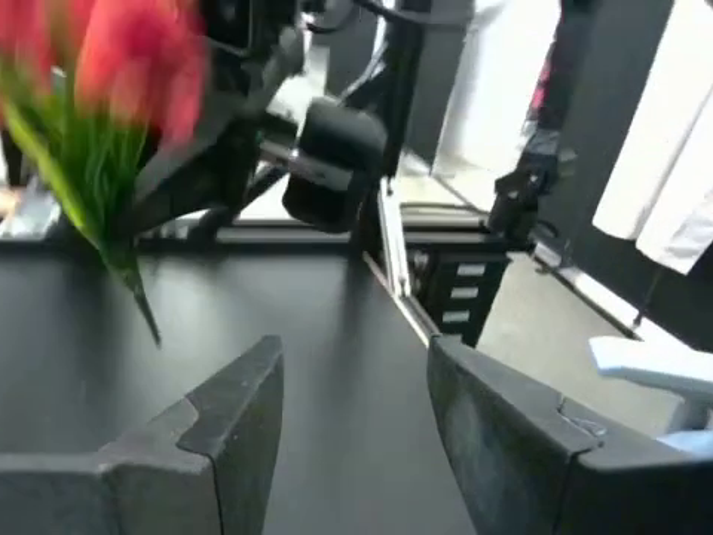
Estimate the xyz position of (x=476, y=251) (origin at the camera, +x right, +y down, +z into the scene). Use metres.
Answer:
(0.175, -0.023, 0.730)

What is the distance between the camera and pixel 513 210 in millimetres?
728

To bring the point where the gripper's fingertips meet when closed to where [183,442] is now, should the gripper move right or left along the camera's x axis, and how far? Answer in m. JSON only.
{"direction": "left", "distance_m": 0.023}

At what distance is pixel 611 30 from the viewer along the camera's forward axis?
2184mm

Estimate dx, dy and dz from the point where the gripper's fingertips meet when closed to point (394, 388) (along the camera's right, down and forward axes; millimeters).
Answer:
(32, 87, 319)

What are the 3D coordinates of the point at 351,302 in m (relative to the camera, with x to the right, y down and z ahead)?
(-0.007, 0.039, 0.542)

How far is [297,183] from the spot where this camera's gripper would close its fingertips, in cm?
14.4

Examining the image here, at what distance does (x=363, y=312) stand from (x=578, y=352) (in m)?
1.831

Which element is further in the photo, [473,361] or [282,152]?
[282,152]

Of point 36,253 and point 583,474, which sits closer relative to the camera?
point 583,474

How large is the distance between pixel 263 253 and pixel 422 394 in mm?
281

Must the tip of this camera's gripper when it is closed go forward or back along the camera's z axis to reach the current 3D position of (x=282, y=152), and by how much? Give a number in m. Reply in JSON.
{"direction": "forward", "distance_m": 0.118}

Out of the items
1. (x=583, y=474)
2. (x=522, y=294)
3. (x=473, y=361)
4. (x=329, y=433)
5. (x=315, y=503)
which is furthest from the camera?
(x=522, y=294)

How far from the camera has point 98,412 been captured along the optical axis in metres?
0.342

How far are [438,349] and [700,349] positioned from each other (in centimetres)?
244.4

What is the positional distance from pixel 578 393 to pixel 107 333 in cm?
181.6

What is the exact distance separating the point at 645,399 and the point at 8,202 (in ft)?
6.853

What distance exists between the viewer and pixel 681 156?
6.417 ft

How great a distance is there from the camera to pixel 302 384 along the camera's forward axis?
0.412m

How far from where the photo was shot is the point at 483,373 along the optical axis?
0.273 feet

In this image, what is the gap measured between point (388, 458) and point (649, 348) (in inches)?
27.29

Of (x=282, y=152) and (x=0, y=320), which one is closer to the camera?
(x=282, y=152)

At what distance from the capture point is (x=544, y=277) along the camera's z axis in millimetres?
2708

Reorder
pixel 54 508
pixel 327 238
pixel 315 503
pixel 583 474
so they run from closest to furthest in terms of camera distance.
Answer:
pixel 54 508, pixel 583 474, pixel 315 503, pixel 327 238

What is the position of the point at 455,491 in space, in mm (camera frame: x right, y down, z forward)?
(69, 159, 345)

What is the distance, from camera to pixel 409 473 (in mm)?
351

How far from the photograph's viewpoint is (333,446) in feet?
1.175
